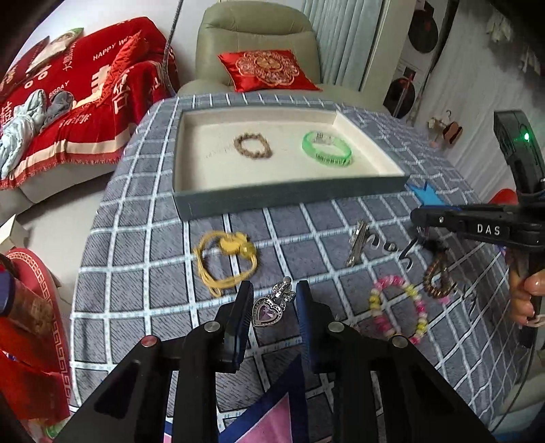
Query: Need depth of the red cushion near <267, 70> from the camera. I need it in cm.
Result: 75.3 centimeters
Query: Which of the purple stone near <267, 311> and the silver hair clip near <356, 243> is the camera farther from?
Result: the silver hair clip
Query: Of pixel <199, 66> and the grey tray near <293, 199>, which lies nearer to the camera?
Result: the grey tray near <293, 199>
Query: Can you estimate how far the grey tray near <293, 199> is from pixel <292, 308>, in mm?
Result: 107 millimeters
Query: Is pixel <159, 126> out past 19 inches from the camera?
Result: no
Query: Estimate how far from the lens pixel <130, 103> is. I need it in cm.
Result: 56.5 centimeters
